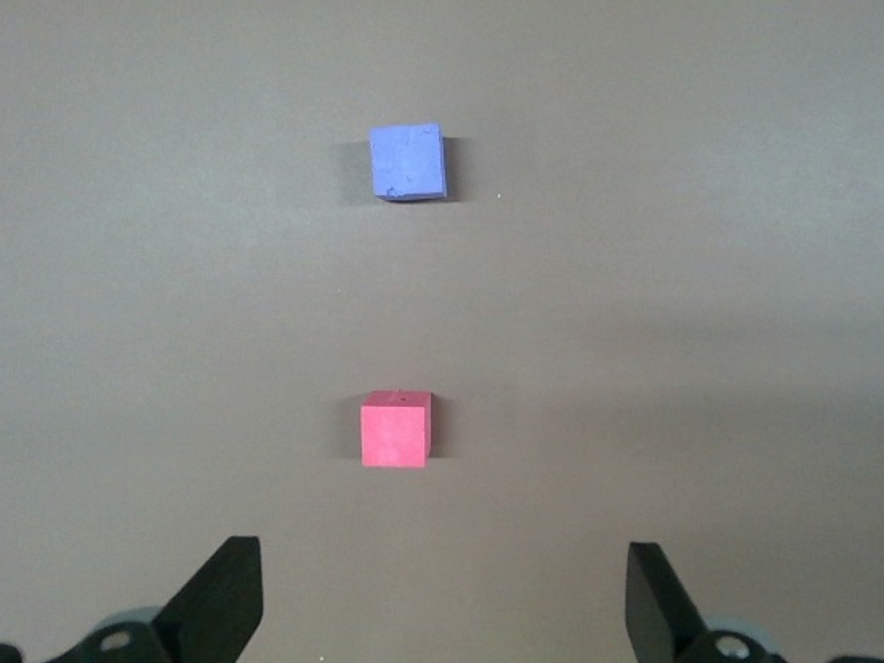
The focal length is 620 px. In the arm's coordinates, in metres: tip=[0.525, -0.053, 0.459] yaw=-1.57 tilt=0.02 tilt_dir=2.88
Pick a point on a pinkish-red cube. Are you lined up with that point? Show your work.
Pinkish-red cube: pixel (396, 428)
Where the gripper would land: (476, 355)
Error right in the picture: about -0.075 m
Error up in the picture: about -0.060 m
Picture right, in the arm's axes = (cos(yaw), sin(yaw)) = (cos(-1.57), sin(-1.57)) = (0.001, -1.000)
Picture up, in the arm's axes = (-sin(yaw), cos(yaw)) = (1.000, 0.001)
Move = error right * picture right + error up * picture up = -0.075 * (0.001, -1.000) + (-0.060) * (1.000, 0.001) = (-0.060, 0.075) m
New position = tip + move = (0.525, -0.053) + (-0.060, 0.075) = (0.465, 0.022) m
Distance to move = sqrt((-0.060)^2 + 0.075^2) = 0.096 m
Lined up (within 0.02 m)? 0.096 >= 0.02, so no
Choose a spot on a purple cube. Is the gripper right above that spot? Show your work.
Purple cube: pixel (410, 165)
Where the gripper would land: (476, 355)
Error right in the picture: about -0.053 m
Error up in the picture: about 0.176 m
Picture right, in the arm's axes = (cos(yaw), sin(yaw)) = (cos(-1.57), sin(-1.57)) = (0.001, -1.000)
Picture up, in the arm's axes = (-sin(yaw), cos(yaw)) = (1.000, 0.001)
Move = error right * picture right + error up * picture up = -0.053 * (0.001, -1.000) + 0.176 * (1.000, 0.001) = (0.176, 0.053) m
New position = tip + move = (0.525, -0.053) + (0.176, 0.053) = (0.701, 0.000) m
Distance to move = sqrt(0.176^2 + 0.053^2) = 0.184 m
Lined up (within 0.02 m)? 0.184 >= 0.02, so no
